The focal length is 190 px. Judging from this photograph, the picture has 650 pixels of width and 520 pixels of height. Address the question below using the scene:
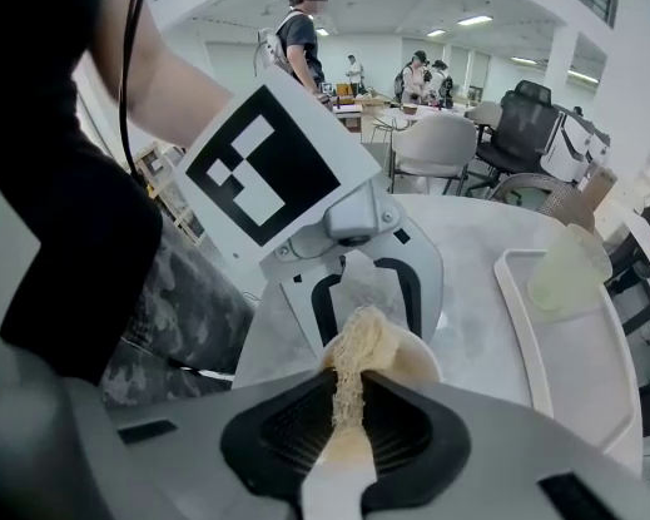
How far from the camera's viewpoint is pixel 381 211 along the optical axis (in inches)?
4.54

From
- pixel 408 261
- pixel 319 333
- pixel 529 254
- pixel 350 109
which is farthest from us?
pixel 350 109

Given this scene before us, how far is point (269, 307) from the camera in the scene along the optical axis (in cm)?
24.6

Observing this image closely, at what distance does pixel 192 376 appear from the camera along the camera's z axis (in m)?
0.208

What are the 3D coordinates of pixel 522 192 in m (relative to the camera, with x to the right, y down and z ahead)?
(1.927, -0.729, 1.233)

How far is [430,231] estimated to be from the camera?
10.96 inches

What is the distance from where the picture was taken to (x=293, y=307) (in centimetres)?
14.6

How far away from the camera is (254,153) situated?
0.308 feet

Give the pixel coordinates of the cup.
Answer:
[412, 356]

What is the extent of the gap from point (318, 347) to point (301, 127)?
15.3 centimetres

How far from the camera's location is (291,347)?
20.7 cm

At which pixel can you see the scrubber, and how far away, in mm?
[351, 345], 88 mm

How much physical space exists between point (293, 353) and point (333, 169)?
0.192m

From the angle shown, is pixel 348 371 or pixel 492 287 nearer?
pixel 348 371

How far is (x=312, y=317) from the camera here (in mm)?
145

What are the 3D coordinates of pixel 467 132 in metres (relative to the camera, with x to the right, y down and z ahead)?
(0.617, -0.597, 0.622)

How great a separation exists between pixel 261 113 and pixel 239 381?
0.814 ft

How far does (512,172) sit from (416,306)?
1707 millimetres

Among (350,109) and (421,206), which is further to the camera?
(350,109)
